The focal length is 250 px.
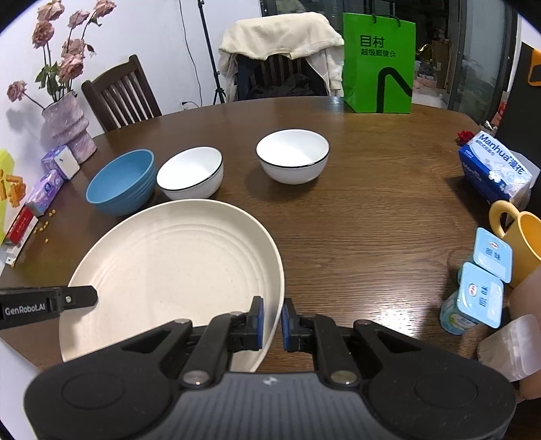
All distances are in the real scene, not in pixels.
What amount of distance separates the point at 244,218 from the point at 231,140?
401 mm

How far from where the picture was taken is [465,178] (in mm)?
381

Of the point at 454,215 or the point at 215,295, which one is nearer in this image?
the point at 215,295

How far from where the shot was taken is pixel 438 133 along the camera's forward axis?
48.4cm

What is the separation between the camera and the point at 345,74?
1.787 ft

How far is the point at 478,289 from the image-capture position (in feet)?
0.627

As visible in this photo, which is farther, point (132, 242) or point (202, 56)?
point (202, 56)

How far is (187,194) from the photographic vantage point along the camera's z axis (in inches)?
13.92

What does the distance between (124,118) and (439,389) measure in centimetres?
128.1

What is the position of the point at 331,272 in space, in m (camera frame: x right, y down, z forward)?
(0.074, 0.036, 0.303)

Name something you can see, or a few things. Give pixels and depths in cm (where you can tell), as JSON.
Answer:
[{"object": "yellow mug", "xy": [521, 244]}, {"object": "green bag", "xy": [378, 64], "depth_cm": 45.0}]

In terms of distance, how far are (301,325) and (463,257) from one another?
324 mm

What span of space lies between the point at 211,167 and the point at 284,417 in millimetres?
420

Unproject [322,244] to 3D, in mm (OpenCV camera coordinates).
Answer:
(68, 0, 329)

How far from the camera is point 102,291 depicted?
0.586ft

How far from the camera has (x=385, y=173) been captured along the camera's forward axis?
0.404 meters

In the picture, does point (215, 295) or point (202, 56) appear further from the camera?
point (202, 56)

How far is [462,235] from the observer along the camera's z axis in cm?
30.7
